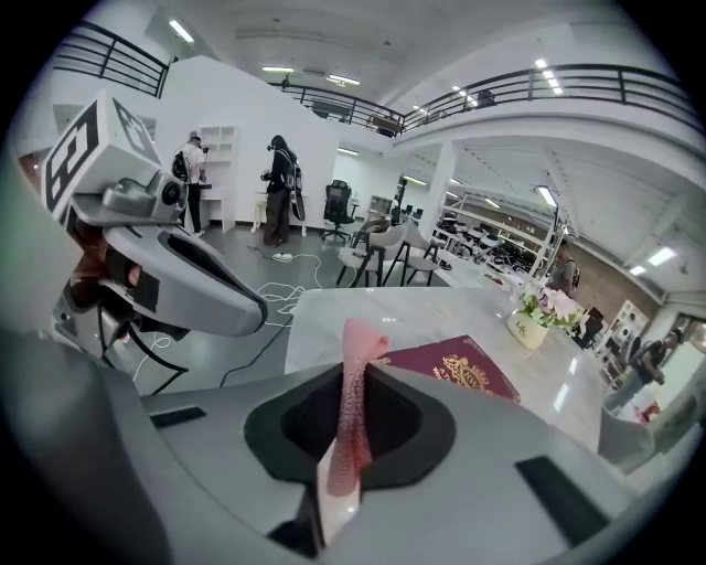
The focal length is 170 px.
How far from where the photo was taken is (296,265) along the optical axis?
2.026 m

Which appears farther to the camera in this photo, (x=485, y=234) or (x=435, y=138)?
(x=435, y=138)

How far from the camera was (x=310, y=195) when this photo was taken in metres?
3.003

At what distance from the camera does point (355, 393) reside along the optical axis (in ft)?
0.282

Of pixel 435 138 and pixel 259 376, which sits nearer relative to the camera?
pixel 259 376

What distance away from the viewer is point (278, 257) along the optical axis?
206.0cm

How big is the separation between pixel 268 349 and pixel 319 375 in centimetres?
116.1

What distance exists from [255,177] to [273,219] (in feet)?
3.995

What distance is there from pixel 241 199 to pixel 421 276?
3.617 metres

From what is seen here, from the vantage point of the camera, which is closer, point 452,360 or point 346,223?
point 452,360

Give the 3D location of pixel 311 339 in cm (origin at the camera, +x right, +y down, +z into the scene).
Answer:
(-7.4, 9.7, 26.5)

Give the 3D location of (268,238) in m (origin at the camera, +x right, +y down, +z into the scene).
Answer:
(-1.349, -0.653, 2.352)

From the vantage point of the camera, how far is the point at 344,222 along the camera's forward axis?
3185 mm

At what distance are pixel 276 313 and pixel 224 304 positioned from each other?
1.361 meters

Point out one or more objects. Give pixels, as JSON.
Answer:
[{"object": "pink cloth", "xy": [356, 338]}]

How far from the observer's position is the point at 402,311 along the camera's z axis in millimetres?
386

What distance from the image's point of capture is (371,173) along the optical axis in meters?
4.340

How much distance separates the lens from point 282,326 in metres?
1.192
